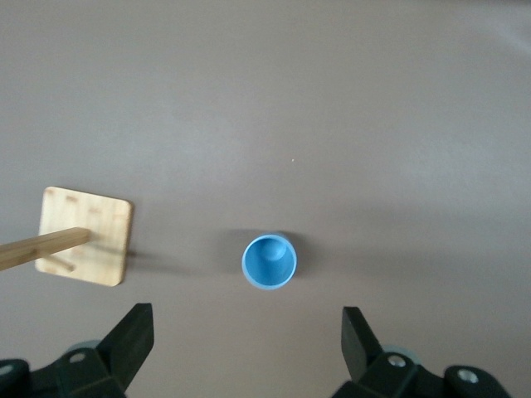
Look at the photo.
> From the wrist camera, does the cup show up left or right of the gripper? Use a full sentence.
Relative to my fingers, the cup is on my right.
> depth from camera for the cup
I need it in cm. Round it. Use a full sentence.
The distance between the lens and the cup is 57 centimetres.
